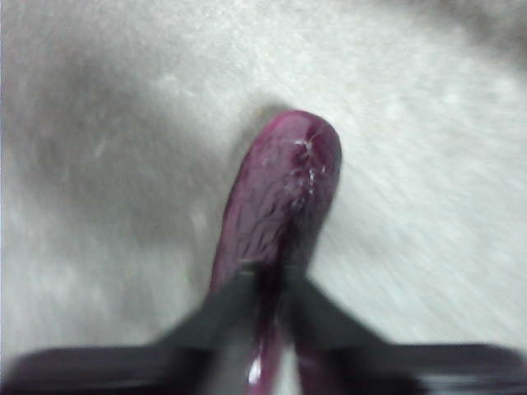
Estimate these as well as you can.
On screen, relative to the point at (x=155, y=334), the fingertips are higher.
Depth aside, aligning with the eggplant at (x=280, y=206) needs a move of 0 cm to the right and 2 cm up.
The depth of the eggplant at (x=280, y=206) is 14 cm.
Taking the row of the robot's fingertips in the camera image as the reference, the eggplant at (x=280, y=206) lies above it.
